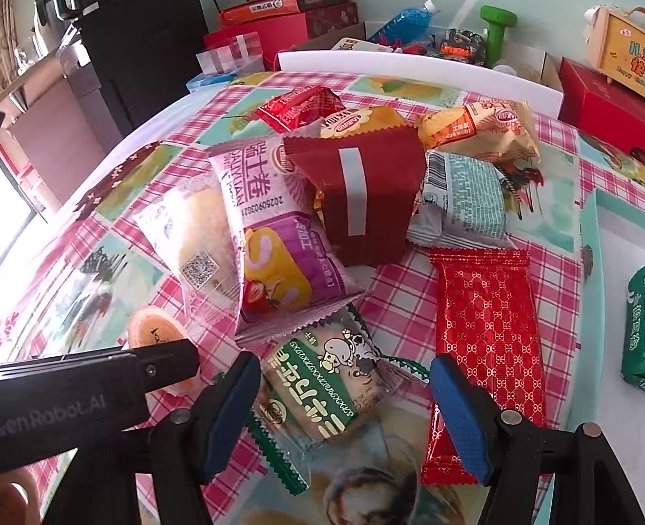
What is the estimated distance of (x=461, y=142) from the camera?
0.617 ft

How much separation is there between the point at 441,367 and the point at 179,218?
0.494 ft

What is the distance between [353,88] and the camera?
0.296 m

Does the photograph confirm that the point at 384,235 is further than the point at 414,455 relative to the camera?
Yes

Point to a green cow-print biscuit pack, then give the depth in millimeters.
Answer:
(325, 387), 114 millimeters

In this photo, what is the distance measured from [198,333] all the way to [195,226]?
0.203ft

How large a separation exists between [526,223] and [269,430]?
0.200 m

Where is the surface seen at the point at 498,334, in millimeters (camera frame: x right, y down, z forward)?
(83, 34, 122)

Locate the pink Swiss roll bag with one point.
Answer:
[274, 245]

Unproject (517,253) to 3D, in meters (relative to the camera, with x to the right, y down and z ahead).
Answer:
(0.111, -0.006, 0.146)

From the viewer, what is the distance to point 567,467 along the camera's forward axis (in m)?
0.043

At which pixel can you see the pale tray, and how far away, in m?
[596, 235], 0.122 m

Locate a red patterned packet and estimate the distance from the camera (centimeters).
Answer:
(486, 323), 12.7 centimeters

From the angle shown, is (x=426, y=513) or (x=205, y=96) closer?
(x=426, y=513)

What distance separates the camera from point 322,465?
0.367ft

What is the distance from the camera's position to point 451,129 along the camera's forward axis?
0.189 metres

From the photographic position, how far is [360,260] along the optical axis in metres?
0.165

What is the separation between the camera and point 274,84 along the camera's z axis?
34.0 cm

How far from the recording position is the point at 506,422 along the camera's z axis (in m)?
0.060

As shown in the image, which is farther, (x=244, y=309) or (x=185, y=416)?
(x=244, y=309)

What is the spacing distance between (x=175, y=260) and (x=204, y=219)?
0.091 ft
